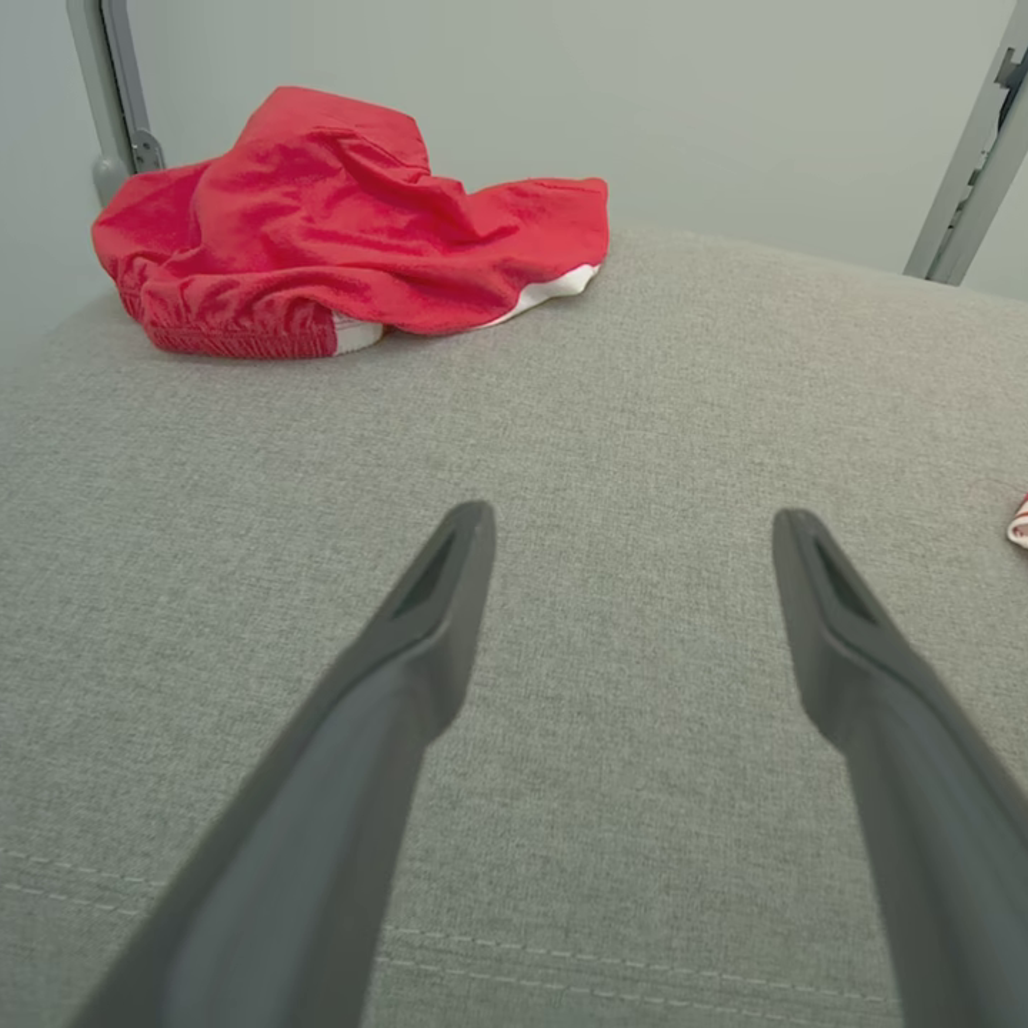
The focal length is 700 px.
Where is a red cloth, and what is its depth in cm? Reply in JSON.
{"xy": [291, 233], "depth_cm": 31.2}
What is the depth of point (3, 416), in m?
0.27
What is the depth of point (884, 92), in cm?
75.6
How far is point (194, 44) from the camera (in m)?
0.78
